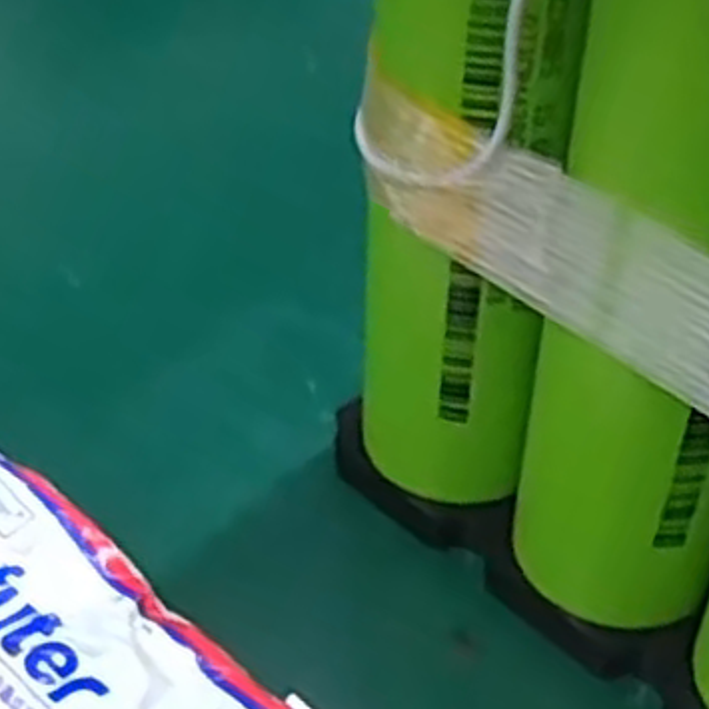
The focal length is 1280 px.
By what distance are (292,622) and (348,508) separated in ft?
0.087

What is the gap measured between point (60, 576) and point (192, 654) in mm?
24

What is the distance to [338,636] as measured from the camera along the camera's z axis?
0.647 ft

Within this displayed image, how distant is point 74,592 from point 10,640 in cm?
1.2

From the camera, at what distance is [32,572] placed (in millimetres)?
195

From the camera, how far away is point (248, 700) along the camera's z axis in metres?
0.183

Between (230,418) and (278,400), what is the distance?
11 millimetres

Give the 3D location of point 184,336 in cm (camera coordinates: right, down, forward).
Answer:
(-3.3, -0.3, 24.8)

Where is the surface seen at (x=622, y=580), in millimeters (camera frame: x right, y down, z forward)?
(40, 34, 194)

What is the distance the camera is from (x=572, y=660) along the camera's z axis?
0.197 m

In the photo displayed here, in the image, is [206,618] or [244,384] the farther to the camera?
[244,384]

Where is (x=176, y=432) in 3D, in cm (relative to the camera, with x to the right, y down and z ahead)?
(-3.2, 1.4, 22.9)

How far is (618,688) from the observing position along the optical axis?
0.637ft

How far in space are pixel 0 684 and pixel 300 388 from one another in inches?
3.25

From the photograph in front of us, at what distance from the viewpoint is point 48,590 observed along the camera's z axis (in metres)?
0.193

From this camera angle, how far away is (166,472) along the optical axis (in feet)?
0.728

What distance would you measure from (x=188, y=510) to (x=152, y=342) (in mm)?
44

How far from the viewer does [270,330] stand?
9.84 inches

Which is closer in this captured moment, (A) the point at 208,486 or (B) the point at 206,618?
(B) the point at 206,618

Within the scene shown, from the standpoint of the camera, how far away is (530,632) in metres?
0.200
